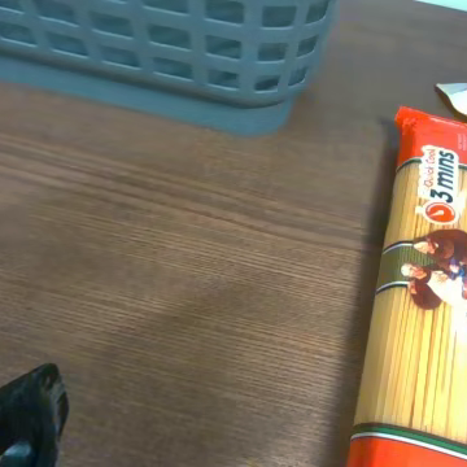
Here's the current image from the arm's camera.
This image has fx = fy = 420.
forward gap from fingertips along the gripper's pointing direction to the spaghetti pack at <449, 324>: 9.6 centimeters
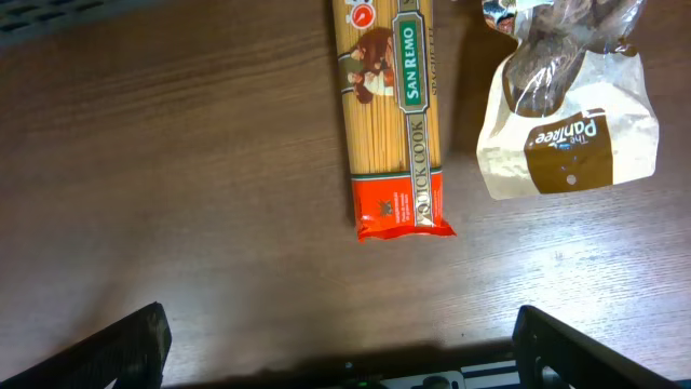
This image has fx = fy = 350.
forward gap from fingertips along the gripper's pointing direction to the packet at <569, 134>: 22.1 centimeters
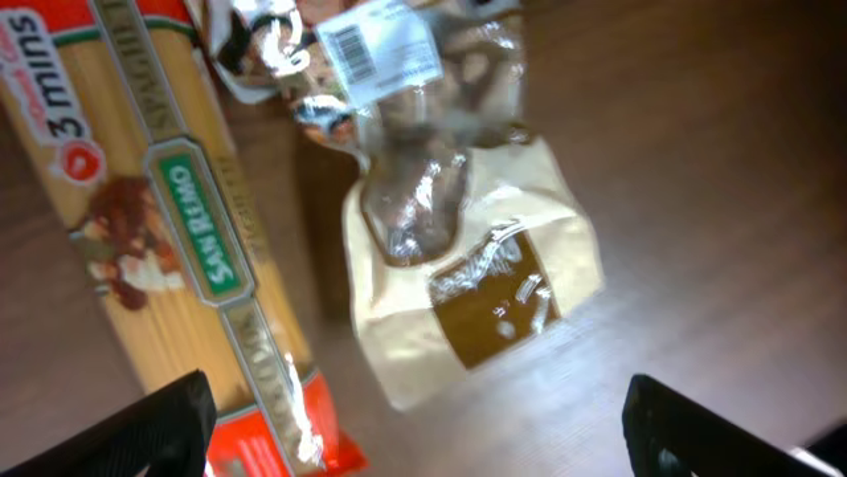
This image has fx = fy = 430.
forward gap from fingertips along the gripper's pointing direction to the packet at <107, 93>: 12.1 centimeters
